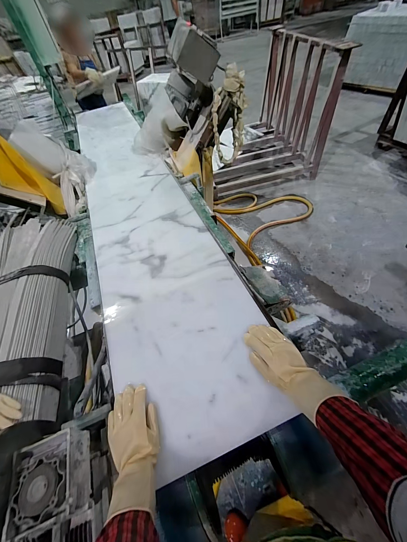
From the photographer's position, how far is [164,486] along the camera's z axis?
18.19 inches

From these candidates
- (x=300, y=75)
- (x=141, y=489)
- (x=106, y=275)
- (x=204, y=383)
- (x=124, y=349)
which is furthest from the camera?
(x=300, y=75)

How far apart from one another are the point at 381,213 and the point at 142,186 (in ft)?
6.307

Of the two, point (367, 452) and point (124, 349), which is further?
point (124, 349)

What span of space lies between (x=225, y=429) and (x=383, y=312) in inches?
54.37

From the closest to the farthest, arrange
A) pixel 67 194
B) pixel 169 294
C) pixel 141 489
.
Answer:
pixel 141 489, pixel 169 294, pixel 67 194

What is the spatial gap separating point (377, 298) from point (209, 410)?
1451 mm

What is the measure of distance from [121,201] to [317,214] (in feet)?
5.441

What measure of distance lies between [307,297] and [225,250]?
951 millimetres

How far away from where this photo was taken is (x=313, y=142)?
2.039 metres

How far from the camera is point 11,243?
3.369 ft

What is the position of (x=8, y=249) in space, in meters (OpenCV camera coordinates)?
(-0.858, -0.093, 1.008)

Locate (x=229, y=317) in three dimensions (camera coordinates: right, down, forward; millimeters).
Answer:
(78, 139, 681)

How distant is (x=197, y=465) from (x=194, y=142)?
1.345m

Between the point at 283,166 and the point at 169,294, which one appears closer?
the point at 169,294

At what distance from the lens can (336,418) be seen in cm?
36.2

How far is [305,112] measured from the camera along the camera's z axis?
2.040 metres

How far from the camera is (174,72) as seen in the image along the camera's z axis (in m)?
1.189

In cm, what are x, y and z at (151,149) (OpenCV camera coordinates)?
(-31.0, -72.1, 136.2)

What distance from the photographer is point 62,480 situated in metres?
0.443

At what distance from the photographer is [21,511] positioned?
0.420m

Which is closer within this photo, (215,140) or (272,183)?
(215,140)

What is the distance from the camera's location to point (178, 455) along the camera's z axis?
49.1 cm
